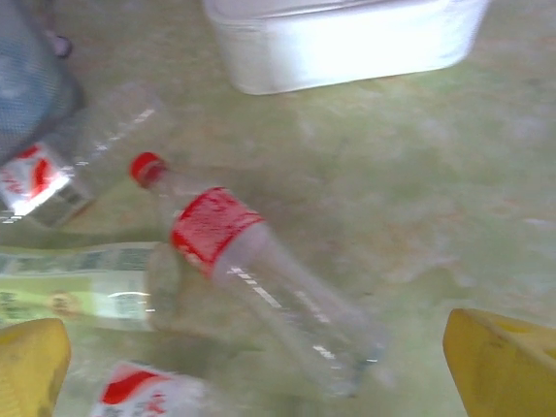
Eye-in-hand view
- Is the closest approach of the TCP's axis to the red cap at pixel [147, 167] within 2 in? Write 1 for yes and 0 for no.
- 0
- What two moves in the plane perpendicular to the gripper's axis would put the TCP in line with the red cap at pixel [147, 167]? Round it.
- left by 0.09 m, down by 0.05 m
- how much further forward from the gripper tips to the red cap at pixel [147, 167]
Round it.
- approx. 0.24 m
